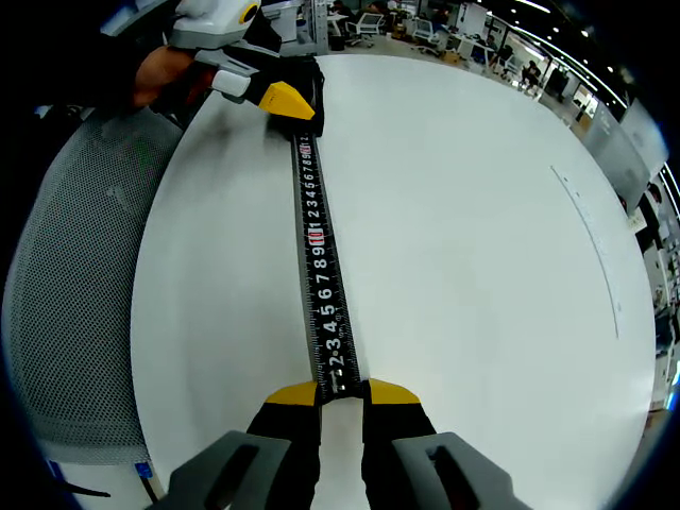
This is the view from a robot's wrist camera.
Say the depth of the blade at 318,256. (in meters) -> 0.135 meters
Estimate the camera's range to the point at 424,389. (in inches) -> 5.0 inches
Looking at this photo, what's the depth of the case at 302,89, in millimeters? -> 164 millimeters
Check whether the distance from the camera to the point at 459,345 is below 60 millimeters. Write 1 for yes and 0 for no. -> 0
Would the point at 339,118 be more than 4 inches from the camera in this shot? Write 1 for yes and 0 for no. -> 1
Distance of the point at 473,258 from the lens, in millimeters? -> 159 millimeters
